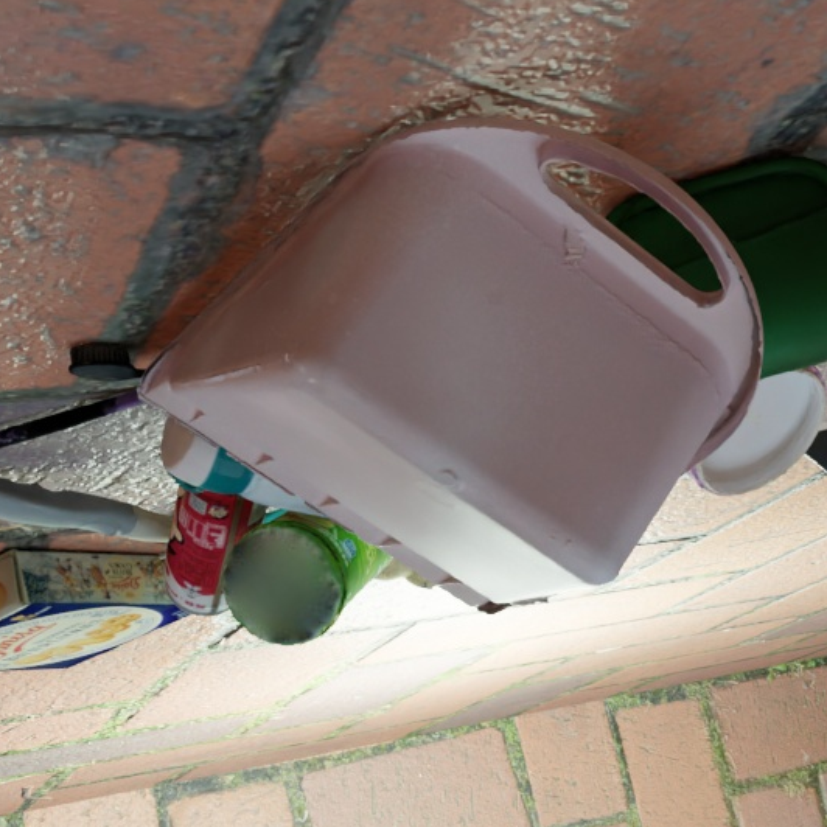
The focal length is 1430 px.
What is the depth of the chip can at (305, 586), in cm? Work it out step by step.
Edges: (341, 526), (245, 630)
Physical size across the line of sight ≈ 8.8 cm
Size in the image = √((341 - 245)² + (630 - 526)²) = 142 px
Depth = focal length × physical size / size in the image = 1430 × 8.8 / 142 = 88.6 cm
